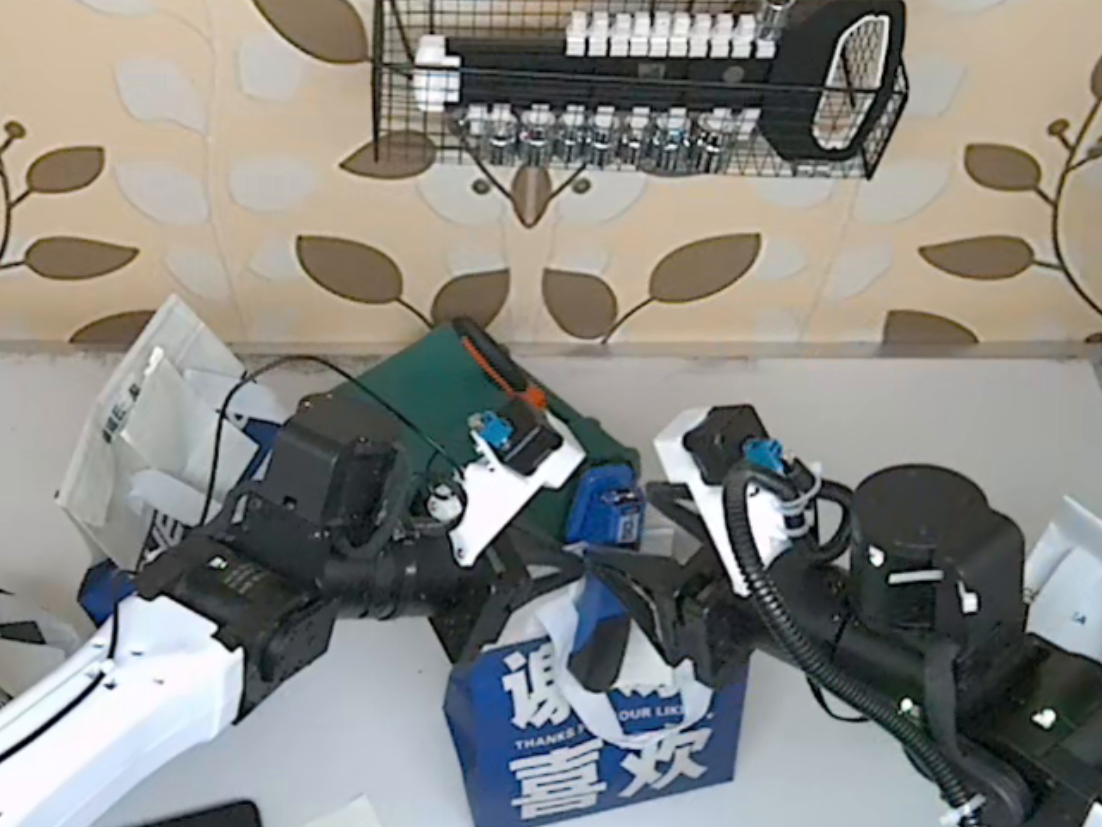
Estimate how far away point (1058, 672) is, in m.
0.56
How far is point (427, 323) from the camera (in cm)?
124.3
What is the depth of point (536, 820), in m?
0.91
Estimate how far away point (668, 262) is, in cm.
118.9
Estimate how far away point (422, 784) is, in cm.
93.7
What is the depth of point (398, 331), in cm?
123.0
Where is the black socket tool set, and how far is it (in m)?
(810, 78), 0.828 m
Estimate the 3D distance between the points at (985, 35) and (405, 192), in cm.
48.7
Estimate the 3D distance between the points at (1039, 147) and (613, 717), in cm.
64.5
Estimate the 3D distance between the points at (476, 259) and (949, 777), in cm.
74.9
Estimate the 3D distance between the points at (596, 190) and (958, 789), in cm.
70.7
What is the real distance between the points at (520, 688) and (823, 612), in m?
0.27
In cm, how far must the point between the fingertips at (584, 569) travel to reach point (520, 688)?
10.4
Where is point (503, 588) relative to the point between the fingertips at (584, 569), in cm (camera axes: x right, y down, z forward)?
-5.4, 0.4, -9.1
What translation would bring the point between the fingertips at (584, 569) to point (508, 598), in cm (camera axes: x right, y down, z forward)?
-5.1, 0.9, -9.2
